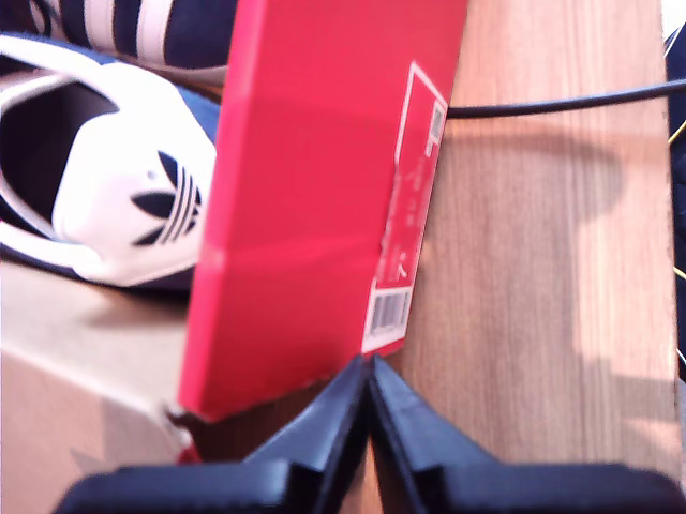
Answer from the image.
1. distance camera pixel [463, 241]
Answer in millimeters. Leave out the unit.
185
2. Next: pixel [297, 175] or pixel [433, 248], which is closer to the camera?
pixel [297, 175]
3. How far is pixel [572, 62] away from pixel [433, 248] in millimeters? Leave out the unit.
80
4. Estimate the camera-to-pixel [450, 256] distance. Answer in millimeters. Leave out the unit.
187
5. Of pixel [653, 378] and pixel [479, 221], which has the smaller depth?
pixel [653, 378]
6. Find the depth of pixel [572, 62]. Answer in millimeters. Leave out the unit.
168
